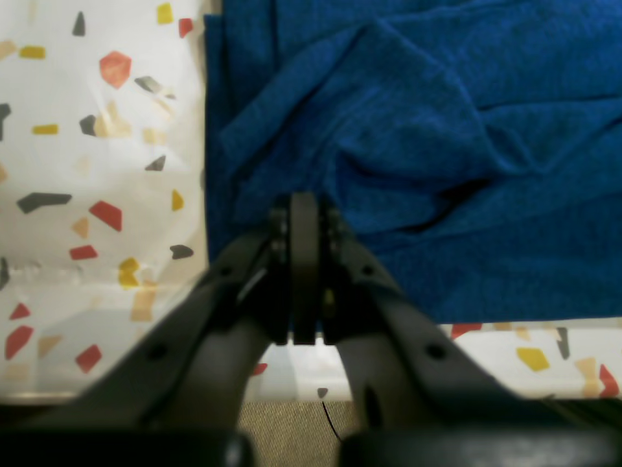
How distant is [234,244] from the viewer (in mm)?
98

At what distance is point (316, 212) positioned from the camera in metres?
0.108

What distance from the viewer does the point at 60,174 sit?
141 mm

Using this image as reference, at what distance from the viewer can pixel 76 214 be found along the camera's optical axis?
0.467 ft

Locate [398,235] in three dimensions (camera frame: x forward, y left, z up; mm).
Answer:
(145, -35, -1)

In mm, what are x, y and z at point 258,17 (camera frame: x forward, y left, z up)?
(139, 21, 86)

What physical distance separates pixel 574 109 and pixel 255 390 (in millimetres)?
165

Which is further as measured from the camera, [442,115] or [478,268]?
[478,268]

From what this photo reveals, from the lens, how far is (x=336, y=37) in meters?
0.134

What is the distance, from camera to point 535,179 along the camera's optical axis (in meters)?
0.143

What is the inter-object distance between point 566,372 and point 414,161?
12.0 centimetres

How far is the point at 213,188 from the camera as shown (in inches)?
5.84

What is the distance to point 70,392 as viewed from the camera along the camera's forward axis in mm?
124

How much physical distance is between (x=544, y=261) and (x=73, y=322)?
19.9cm

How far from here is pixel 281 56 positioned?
0.139 meters

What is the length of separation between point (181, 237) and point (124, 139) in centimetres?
4.7

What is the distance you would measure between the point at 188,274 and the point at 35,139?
8.2 cm

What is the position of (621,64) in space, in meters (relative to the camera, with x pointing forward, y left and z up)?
(0.140, -0.121, 0.066)

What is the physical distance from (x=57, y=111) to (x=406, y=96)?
139mm
